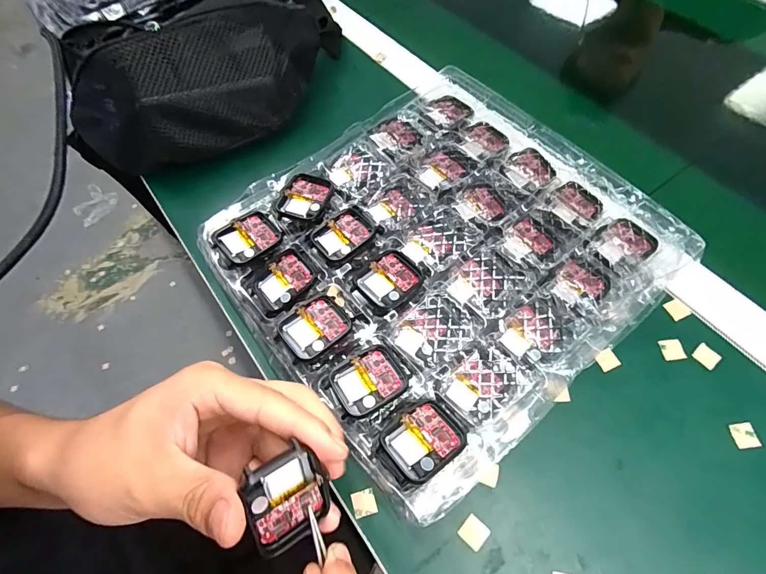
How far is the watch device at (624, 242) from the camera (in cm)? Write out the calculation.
Edges: (590, 242), (658, 242)
Actual span ≈ 5.1 cm
Span in the image = 658 - 590 = 68 px
Focal length ≈ 400 px
Depth = focal length × actual span / span in the image = 400 × 5.1 / 68 = 30.0 cm
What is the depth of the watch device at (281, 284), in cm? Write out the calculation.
Edges: (261, 301), (306, 264)
Actual span ≈ 4.2 cm
Span in the image = √((306 - 261)² + (301 - 264)²) = 58 px
Depth = focal length × actual span / span in the image = 400 × 4.2 / 58 = 29.0 cm
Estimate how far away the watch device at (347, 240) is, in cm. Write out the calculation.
Edges: (320, 253), (367, 216)
Actual span ≈ 4.6 cm
Span in the image = √((367 - 320)² + (253 - 216)²) = 60 px
Depth = focal length × actual span / span in the image = 400 × 4.6 / 60 = 30.7 cm
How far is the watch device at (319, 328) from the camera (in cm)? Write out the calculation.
Edges: (288, 346), (339, 308)
Actual span ≈ 4.2 cm
Span in the image = √((339 - 288)² + (346 - 308)²) = 64 px
Depth = focal length × actual span / span in the image = 400 × 4.2 / 64 = 26.2 cm
